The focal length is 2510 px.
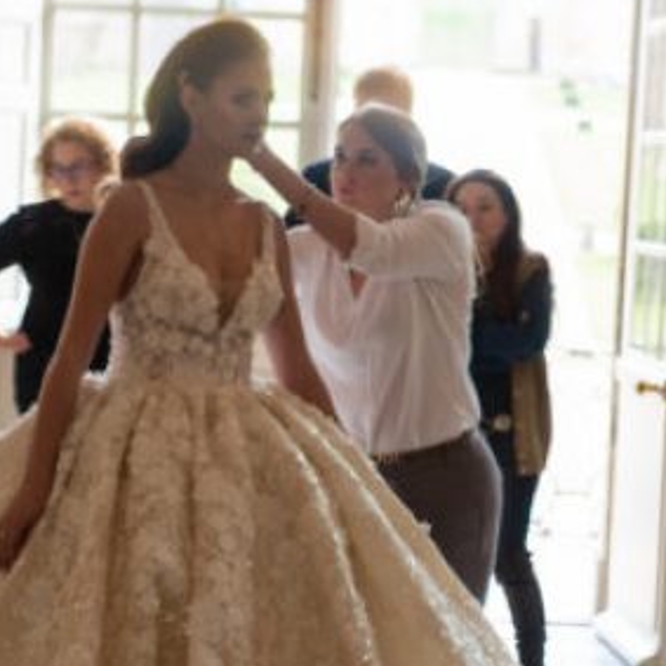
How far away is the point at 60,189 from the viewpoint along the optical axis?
5894mm

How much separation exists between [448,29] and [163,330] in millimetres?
11828

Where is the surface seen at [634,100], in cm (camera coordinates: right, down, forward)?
(93, -72, 787)

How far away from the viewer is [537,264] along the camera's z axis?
594cm

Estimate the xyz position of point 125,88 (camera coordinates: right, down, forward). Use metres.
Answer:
(-0.64, -0.76, 7.82)

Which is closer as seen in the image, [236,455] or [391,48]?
[236,455]

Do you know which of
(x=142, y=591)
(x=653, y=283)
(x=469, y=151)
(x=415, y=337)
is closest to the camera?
(x=142, y=591)

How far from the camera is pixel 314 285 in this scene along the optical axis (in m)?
4.54

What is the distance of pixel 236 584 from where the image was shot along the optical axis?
357 cm

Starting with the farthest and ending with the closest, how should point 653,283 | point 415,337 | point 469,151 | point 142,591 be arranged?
1. point 469,151
2. point 653,283
3. point 415,337
4. point 142,591

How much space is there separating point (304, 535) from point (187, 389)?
0.32 metres

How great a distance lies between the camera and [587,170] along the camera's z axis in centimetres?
1459

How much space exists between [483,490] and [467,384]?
194 millimetres

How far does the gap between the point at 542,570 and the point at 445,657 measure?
17.6 feet

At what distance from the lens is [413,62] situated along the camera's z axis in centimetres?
1518

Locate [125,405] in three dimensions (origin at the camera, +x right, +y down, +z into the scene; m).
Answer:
(-0.31, 0.11, 3.78)

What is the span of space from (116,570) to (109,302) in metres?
0.44

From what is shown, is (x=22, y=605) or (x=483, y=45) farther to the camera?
(x=483, y=45)

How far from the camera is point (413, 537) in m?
3.86

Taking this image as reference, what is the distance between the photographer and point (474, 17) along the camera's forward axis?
15.6 m

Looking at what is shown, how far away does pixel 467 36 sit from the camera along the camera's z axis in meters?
15.5

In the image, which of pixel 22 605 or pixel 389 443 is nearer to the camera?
pixel 22 605

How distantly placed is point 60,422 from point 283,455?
1.10 ft
